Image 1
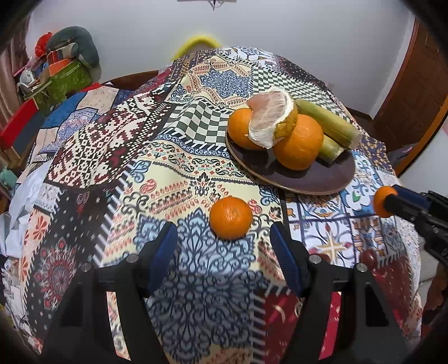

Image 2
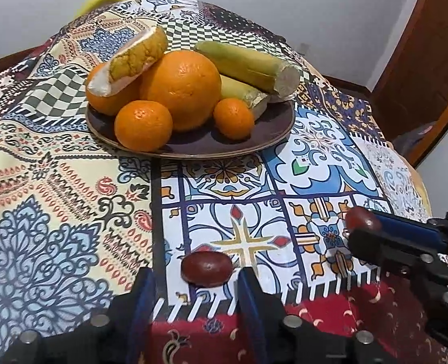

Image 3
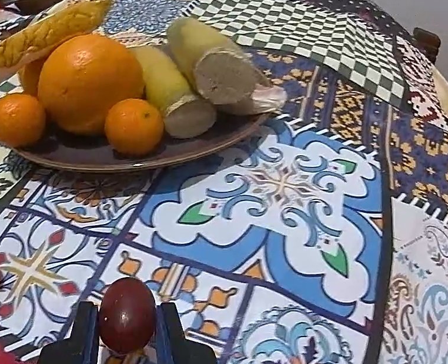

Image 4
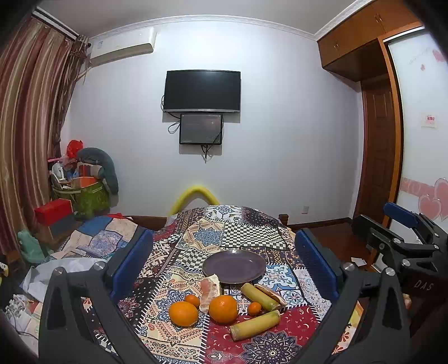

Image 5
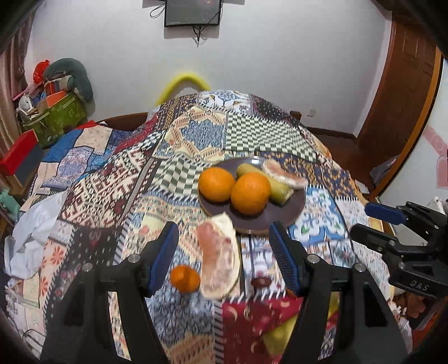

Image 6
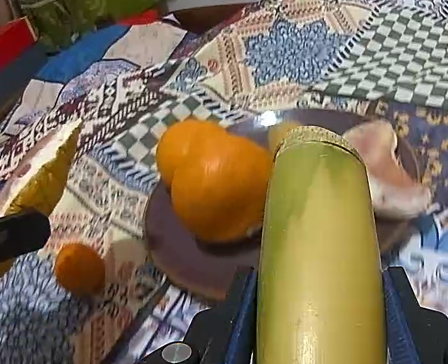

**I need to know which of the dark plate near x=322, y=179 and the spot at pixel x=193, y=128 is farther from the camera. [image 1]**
spot at pixel x=193, y=128

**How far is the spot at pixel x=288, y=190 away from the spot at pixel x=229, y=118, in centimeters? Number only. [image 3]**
6.2

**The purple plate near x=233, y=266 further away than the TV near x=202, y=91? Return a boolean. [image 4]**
False

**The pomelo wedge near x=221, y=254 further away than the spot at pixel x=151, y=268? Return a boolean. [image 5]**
True

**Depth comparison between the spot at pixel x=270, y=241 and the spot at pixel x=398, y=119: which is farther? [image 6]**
spot at pixel x=398, y=119

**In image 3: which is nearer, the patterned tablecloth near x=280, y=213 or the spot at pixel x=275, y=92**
patterned tablecloth near x=280, y=213

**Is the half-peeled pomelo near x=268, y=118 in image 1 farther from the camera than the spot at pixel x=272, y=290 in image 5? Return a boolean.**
False

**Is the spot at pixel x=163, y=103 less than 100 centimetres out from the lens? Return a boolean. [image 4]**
False

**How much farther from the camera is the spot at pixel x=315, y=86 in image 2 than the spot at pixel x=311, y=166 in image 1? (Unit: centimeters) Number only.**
11.7

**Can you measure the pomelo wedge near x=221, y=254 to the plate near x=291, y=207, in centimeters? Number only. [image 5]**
14.7

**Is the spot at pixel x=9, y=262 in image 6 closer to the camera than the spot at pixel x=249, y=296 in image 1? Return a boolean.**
False

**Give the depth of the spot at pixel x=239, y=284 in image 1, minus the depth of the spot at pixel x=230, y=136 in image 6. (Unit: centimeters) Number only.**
-11.4

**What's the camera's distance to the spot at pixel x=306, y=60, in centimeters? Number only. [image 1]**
110.6

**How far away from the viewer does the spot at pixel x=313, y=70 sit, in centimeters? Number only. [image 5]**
119.8

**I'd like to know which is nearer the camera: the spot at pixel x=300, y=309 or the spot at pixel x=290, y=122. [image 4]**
spot at pixel x=300, y=309

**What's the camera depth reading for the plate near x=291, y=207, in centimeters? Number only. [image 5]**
27.7

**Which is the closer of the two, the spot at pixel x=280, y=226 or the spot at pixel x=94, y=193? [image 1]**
spot at pixel x=280, y=226

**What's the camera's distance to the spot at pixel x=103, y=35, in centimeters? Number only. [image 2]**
34.7

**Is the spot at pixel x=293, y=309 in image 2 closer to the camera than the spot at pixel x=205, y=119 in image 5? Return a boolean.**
True

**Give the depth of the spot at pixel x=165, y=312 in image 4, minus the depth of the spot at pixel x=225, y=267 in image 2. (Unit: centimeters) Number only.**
15.8

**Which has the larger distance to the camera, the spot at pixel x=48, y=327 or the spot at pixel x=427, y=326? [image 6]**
spot at pixel x=48, y=327

